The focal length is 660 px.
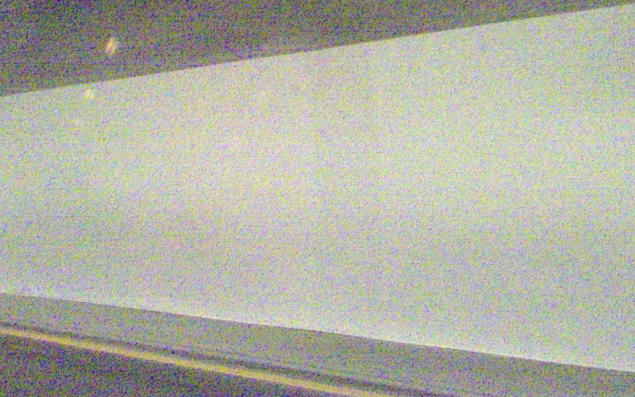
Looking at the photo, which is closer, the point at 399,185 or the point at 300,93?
the point at 399,185

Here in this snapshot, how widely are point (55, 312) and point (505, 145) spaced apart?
6197 mm

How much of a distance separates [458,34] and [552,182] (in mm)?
1614

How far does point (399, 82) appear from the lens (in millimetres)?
6735

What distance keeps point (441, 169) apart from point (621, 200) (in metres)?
1.73

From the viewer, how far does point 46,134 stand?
33.4 ft

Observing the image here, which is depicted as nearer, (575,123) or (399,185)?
(575,123)

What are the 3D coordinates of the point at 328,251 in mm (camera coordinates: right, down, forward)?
(135, 559, 7360)

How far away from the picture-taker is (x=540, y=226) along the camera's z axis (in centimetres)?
602

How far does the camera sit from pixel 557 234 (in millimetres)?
5918

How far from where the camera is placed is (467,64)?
20.6 feet

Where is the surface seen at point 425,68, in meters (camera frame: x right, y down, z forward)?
(1.08, -1.24, 6.52)

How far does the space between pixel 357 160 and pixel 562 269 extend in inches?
95.5

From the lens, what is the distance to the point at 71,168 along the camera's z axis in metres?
10.0

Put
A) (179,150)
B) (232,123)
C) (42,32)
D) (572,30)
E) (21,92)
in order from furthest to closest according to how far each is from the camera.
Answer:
(21,92), (42,32), (179,150), (232,123), (572,30)

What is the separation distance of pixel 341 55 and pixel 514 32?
1882 mm

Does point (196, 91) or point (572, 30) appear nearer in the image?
point (572, 30)

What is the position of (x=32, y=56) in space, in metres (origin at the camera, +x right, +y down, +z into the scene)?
(-4.11, -1.98, 9.80)

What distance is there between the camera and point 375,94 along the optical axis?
22.7 ft

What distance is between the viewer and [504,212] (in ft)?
20.4

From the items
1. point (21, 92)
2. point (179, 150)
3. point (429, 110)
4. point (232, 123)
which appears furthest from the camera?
point (21, 92)

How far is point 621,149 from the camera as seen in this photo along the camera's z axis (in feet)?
18.4

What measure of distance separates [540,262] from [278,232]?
3099 millimetres
